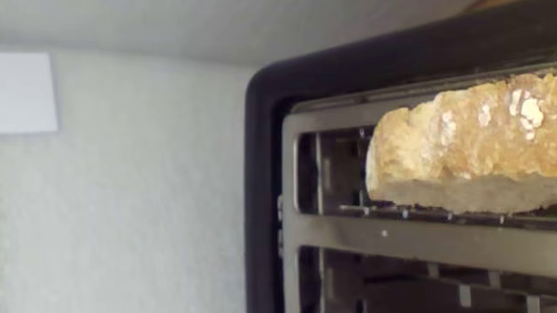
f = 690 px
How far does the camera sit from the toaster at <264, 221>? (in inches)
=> I'd say 19 in.
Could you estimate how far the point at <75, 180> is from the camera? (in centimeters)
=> Close to 53 cm.
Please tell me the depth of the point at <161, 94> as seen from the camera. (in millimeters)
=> That's 608 mm.
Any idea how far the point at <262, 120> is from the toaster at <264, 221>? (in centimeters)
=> roughly 7 cm
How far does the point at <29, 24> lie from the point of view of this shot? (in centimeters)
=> Close to 54 cm.
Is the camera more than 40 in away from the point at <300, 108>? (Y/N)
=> N
